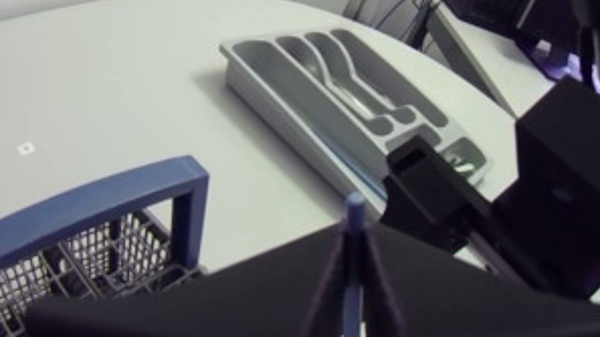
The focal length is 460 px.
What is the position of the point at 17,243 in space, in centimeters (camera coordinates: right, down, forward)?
(-10.5, 3.0, 14.6)

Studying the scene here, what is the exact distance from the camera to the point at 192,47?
2.219 feet

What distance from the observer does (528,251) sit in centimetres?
15.3

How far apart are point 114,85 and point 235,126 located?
6.64 inches

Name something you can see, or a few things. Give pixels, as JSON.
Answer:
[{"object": "utensil", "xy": [348, 331]}]

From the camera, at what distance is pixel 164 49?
0.65 m

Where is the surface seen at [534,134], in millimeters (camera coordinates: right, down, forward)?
(69, -9, 122)

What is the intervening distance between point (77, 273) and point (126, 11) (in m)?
0.56

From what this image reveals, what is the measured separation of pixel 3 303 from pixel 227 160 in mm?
340

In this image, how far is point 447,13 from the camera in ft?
4.25

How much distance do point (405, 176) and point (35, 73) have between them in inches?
20.12

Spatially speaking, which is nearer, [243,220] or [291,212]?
[243,220]

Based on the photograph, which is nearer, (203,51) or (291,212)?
(291,212)

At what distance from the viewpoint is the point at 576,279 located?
0.14 m

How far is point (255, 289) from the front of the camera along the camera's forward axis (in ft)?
0.20

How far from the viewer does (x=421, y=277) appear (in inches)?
2.53

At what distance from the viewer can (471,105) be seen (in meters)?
0.87

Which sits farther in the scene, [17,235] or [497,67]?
[497,67]
